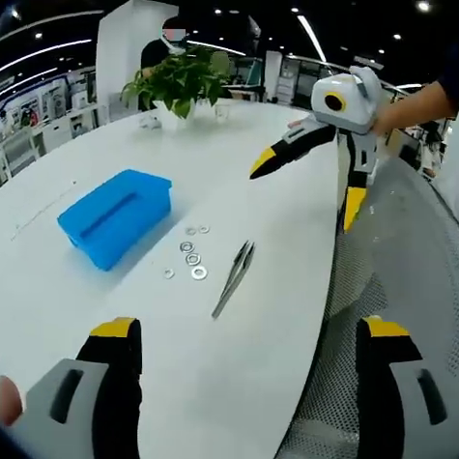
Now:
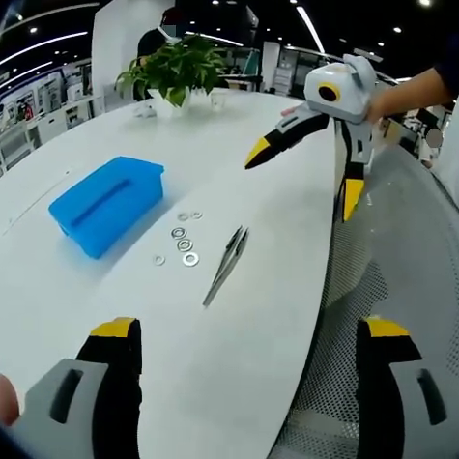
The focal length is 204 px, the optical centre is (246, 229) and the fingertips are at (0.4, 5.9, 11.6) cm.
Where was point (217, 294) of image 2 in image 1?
[225, 306]
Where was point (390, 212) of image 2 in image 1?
[392, 223]
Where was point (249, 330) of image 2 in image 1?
[256, 341]
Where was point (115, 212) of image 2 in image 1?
[125, 225]
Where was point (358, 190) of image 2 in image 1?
[359, 199]
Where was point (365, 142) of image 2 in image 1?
[369, 153]
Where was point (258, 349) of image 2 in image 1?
[264, 359]
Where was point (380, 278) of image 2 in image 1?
[380, 290]
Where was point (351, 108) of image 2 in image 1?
[357, 118]
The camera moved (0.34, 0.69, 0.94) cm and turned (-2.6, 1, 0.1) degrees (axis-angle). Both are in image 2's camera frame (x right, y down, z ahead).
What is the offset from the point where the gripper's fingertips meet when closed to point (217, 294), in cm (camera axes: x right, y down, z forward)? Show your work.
Match in image 1: (225, 306)
Lens distortion: small
Corrected for the turn = (225, 306) rotated by (2.6, -1, -0.1) degrees = (222, 296)
Disparity in x = 222 - 217 = 5 px, too small to triangulate
Estimated depth ≈ 20.5 cm
Right of the camera ≈ -3.1 cm
Down from the camera ≈ 6.8 cm
Offset = (right, down, depth) - fingertips = (-3.1, 6.8, 20.5) - (0.4, 5.9, 11.6) = (-3.5, 0.9, 8.9) cm
Would closing now pinch that exact spot? no
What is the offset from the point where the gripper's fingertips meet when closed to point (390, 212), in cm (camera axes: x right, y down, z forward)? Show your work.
Match in image 1: (392, 223)
Lens distortion: too large to triangulate
Estimated depth ≈ 24.2 cm
Right of the camera ≈ 21.0 cm
Down from the camera ≈ -2.6 cm
Offset = (right, down, depth) - fingertips = (21.0, -2.6, 24.2) - (0.4, 5.9, 11.6) = (20.6, -8.5, 12.6) cm
Would closing now pinch that exact spot? no
